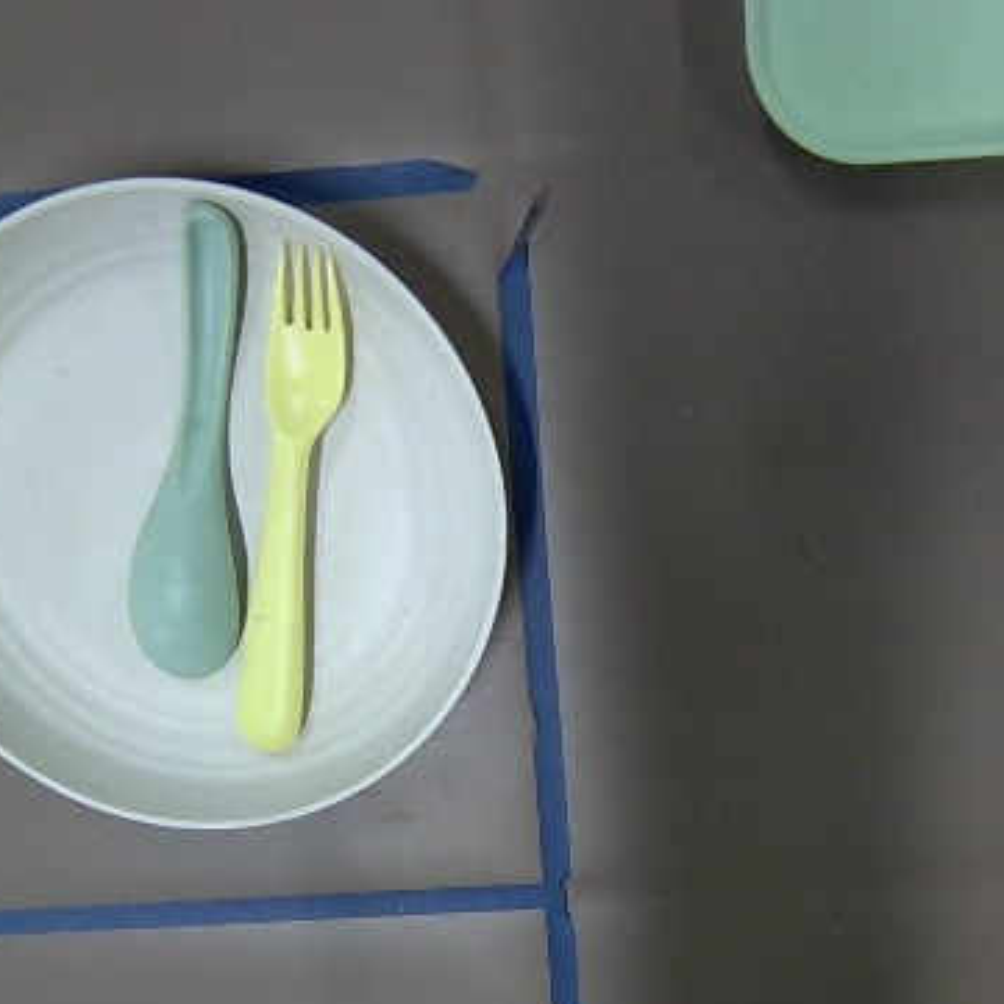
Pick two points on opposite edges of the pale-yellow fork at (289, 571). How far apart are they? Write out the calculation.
Physical span ~ 16.3 cm
Endpoints: (273, 753), (319, 248)
Span in the image = sqrt((319 - 273)**2 + (753 - 248)**2) = 507 px
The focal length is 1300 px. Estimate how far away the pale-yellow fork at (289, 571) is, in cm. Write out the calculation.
Distance from the camera = focal length * physical span / span in the image = 1300 * 16.3 / 507 = 41.8 cm
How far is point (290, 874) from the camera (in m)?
0.467
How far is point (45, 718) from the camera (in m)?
0.443
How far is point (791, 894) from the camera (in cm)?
46.2
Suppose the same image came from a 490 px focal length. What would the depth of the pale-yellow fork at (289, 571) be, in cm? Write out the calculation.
Distance from the camera = focal length * physical span / span in the image = 490 * 16.3 / 507 = 15.8 cm
